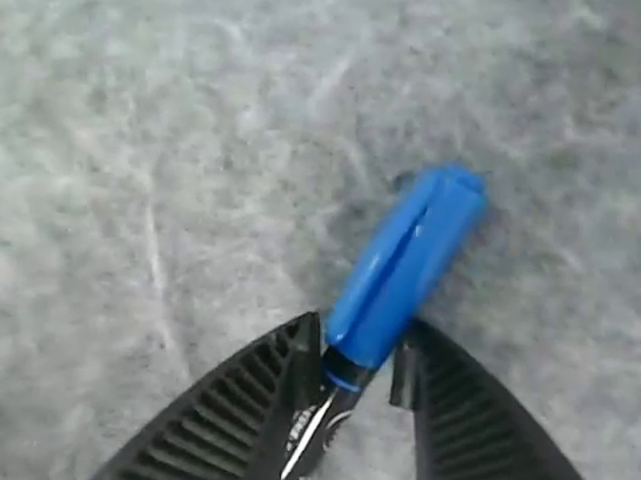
farther target (the blue-capped marker seen at <404, 261>, the spot at <135, 416>): spot at <135, 416>
d(the spot at <275, 111>, the spot at <576, 167>) (inches): 2
nearest to cam (the spot at <275, 111>|the spot at <119, 432>): spot at <275, 111>
the spot at <576, 167> depth (from camera) (inches): 4
range to the spot at <335, 334> (inches): 5
